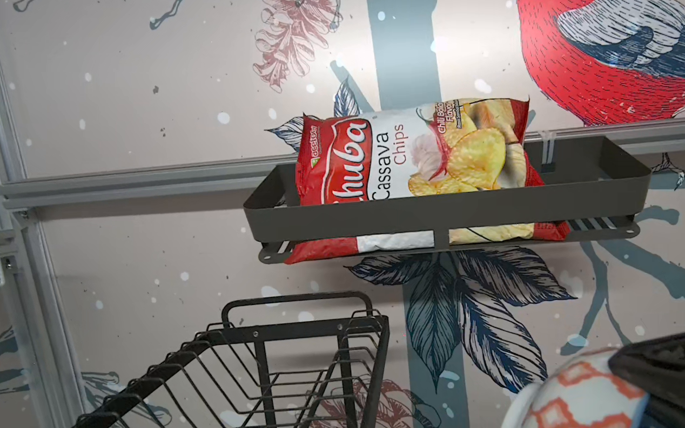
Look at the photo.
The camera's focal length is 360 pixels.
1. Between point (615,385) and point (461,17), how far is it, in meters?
~0.481 m
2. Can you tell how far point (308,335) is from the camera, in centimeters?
It's roughly 40.4 cm from the lens.
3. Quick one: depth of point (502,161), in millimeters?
Maybe 360 mm.
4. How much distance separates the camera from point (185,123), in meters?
Somewhere near 0.579 m.
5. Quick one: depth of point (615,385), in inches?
Maybe 4.2 in.
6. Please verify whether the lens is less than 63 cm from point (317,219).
Yes.
